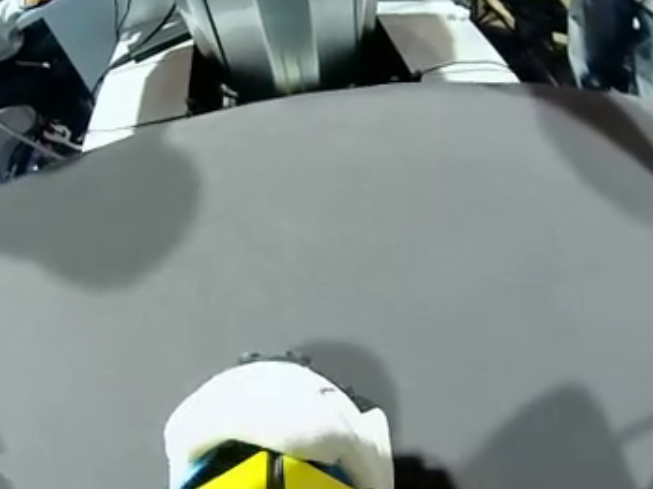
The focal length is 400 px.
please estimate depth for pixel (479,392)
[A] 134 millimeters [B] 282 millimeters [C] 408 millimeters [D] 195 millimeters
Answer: [D] 195 millimeters
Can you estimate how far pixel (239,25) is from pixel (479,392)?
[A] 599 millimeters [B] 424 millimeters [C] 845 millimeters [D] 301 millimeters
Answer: [A] 599 millimeters
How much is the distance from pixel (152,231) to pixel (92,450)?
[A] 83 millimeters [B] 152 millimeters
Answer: [B] 152 millimeters
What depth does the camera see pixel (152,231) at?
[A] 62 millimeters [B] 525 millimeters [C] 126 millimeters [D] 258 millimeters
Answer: [D] 258 millimeters
